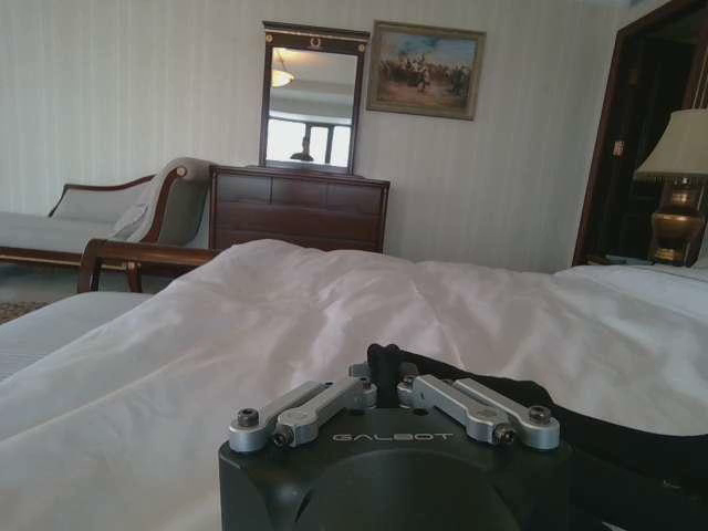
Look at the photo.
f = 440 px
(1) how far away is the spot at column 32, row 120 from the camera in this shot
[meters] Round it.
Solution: 3.15m
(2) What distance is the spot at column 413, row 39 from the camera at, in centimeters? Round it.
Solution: 312cm
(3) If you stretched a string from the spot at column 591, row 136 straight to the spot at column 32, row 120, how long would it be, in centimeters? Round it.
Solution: 415cm
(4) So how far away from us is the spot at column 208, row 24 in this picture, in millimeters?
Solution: 3067mm
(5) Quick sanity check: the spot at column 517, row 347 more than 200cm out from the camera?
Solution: No
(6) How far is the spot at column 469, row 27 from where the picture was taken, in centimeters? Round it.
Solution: 313cm
